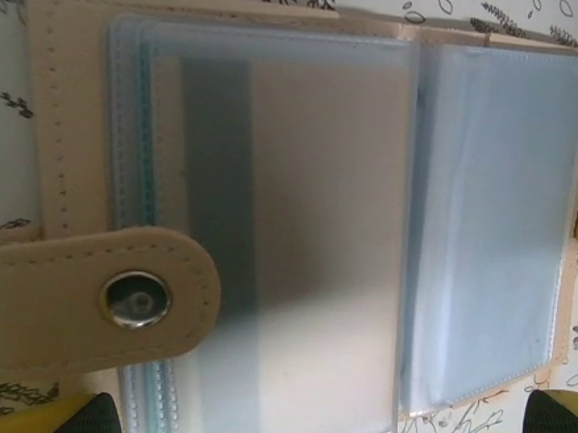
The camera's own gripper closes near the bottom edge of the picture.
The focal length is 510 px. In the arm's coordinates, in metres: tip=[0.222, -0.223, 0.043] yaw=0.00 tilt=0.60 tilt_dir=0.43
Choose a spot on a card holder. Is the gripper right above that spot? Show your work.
Card holder: at (281, 242)
Where the gripper would land: (267, 368)
Error right in the image ~ 0.004 m
Error up in the image ~ 0.028 m
Image right, in the arm's axes = (cos(yaw), sin(yaw)) = (cos(0.00), sin(0.00)) = (1.000, 0.000)
Image up, in the arm's axes = (-sin(yaw), cos(yaw)) = (0.000, 1.000)
Move = error right * image right + error up * image up = 0.004 * (1.000, 0.000) + 0.028 * (0.000, 1.000) = (0.004, 0.028) m
New position = tip + move = (0.222, -0.223) + (0.004, 0.028) = (0.226, -0.195) m
Length of the move = sqrt(0.004**2 + 0.028**2) = 0.028 m
Lined up (within 0.02 m)? 0.028 >= 0.02, so no
